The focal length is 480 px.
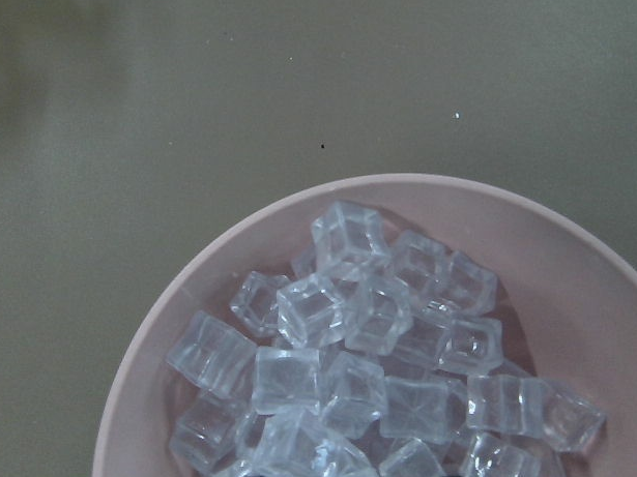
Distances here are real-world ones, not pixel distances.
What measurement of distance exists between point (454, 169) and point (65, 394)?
245mm

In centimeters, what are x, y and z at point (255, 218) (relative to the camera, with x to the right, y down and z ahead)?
(-2.2, -0.7, 17.1)

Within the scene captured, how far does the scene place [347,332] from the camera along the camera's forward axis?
0.609 feet

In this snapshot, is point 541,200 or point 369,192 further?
point 541,200

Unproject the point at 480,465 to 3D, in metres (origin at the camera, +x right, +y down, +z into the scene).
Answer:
(0.062, 0.087, 0.184)

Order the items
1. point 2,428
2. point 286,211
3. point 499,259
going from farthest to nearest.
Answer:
point 2,428 > point 499,259 > point 286,211

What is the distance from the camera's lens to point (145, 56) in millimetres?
307

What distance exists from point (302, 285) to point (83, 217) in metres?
0.164

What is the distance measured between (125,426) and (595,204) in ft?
0.834

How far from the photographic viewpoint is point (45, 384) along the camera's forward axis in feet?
0.840

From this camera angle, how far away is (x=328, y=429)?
17.7cm

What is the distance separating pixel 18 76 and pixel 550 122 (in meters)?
0.330

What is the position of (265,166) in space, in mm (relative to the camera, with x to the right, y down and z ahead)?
(-31, -42, 282)

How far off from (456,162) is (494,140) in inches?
1.04

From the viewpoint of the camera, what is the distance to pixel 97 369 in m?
0.257

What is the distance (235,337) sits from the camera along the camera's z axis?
18.7 centimetres

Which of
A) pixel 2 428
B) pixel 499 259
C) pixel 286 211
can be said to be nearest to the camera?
pixel 286 211

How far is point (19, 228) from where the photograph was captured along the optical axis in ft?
0.920

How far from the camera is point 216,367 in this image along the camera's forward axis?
0.605 ft

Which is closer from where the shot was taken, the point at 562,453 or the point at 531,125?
the point at 562,453

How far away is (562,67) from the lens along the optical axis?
0.288 metres

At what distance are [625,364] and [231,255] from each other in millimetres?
148
